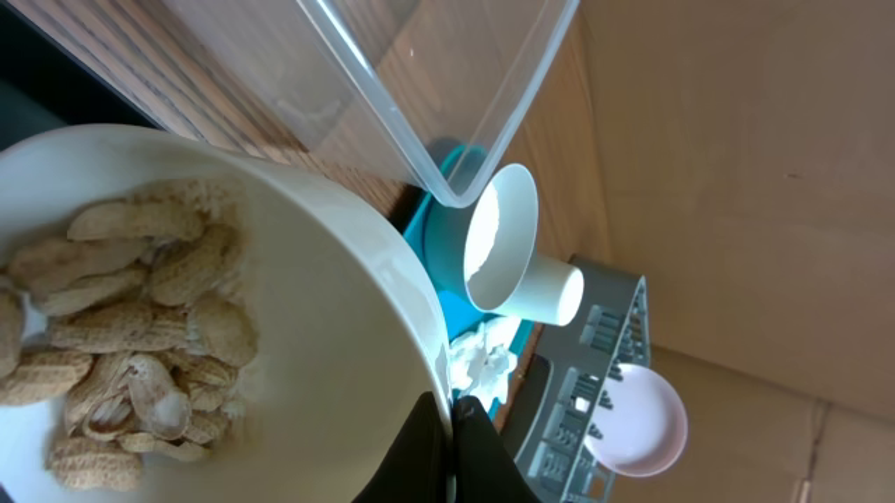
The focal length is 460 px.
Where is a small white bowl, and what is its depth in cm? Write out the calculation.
Position in the image: (638, 449)
Endpoints: (622, 474), (660, 375)
Size in pixels = sqrt((660 - 622)^2 + (474 - 375)^2) = 106 px
True size: about 18.3 cm
Depth = focal length * true size / size in pixels = 460 * 18.3 / 106 = 79.4 cm
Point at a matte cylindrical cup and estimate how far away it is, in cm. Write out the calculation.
Position in the image: (546, 299)
Endpoints: (533, 320), (551, 258)
Size in pixels = sqrt((551 - 533)^2 + (320 - 258)^2) = 65 px
True size: about 6.0 cm
Depth = focal length * true size / size in pixels = 460 * 6.0 / 65 = 42.5 cm
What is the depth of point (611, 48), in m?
0.519
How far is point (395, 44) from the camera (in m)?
0.281
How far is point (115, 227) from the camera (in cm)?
11.9
